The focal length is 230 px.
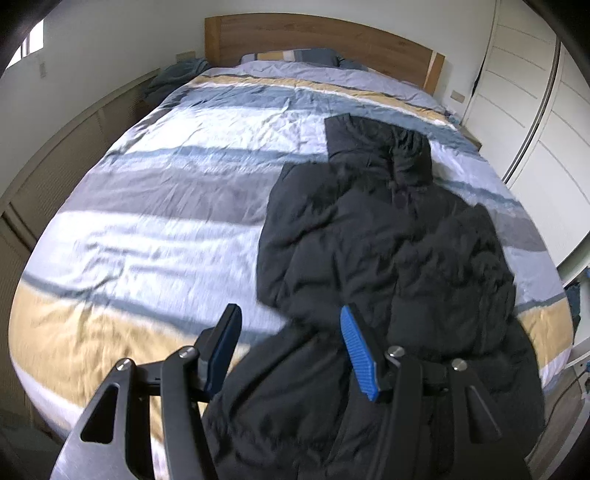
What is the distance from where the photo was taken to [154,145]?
1.597ft

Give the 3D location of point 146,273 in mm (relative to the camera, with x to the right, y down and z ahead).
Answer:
(-216, 37, 280)

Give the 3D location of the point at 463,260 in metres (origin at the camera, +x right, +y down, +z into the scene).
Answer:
(0.227, 0.016, 0.243)

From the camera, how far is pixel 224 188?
39.9 centimetres

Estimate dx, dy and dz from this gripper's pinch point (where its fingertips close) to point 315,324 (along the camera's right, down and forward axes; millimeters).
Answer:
(23, 45, 100)

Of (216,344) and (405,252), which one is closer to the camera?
(216,344)

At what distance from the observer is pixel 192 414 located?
0.046 m

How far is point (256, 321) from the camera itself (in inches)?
10.46

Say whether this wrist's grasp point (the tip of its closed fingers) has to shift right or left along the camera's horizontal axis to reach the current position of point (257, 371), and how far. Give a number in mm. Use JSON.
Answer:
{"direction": "left", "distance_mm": 37}

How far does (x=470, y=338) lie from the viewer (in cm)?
19.3

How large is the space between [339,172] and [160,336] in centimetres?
37.4

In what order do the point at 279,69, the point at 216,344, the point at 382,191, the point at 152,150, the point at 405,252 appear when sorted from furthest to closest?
the point at 279,69 → the point at 152,150 → the point at 382,191 → the point at 405,252 → the point at 216,344

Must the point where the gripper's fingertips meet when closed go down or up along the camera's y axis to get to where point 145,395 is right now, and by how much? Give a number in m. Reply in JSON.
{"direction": "down", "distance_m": 0.020}

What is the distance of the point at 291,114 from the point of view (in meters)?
0.647

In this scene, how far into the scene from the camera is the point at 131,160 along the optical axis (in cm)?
43.8

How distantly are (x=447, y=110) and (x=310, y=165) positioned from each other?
1952mm

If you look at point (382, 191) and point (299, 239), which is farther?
point (382, 191)

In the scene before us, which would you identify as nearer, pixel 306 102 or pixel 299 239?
pixel 299 239

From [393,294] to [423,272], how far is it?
47mm

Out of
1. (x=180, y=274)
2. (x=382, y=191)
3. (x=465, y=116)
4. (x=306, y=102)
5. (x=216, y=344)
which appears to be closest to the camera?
(x=216, y=344)

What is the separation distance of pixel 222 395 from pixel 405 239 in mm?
270

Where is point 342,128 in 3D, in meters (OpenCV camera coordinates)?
(0.110, -0.271, 0.456)

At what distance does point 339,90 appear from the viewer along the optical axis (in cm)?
95.1

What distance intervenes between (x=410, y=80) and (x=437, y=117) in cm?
51.4

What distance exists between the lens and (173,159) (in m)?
0.448

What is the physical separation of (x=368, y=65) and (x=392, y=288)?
5.468 ft

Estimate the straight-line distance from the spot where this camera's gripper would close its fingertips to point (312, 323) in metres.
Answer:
0.112
